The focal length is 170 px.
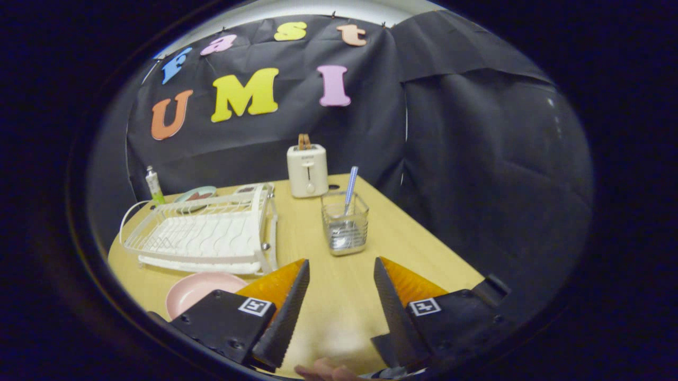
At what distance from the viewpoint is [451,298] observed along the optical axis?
0.061m

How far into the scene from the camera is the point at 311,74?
639mm

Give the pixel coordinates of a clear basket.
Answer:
(345, 228)

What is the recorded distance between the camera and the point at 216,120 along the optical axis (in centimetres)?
57.9

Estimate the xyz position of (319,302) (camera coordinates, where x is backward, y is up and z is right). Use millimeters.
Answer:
(-200, -182, -36)

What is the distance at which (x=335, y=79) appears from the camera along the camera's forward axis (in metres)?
0.680

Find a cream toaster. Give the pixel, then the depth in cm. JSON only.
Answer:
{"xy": [308, 170], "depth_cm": 49.4}

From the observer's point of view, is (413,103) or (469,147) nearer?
(469,147)

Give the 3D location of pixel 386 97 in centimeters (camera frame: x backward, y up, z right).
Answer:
(-79.0, 63.0, 23.9)

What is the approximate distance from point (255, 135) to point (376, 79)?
2.417 ft

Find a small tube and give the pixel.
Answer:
(154, 185)

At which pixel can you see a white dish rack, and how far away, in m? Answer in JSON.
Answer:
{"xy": [204, 235], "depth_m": 0.305}

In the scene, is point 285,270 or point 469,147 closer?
point 285,270

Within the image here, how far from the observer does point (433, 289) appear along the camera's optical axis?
0.268 feet

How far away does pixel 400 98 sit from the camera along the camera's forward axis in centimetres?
81.1

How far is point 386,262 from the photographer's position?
0.419ft

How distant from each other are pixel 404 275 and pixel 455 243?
29.47 inches

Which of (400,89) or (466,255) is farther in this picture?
(400,89)

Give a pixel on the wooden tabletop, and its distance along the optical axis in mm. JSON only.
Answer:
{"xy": [339, 307], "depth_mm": 192}

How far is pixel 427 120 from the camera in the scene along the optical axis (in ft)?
2.348

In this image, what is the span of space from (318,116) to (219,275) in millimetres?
810

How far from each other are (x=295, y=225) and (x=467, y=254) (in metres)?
0.726

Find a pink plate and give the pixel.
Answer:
(199, 291)
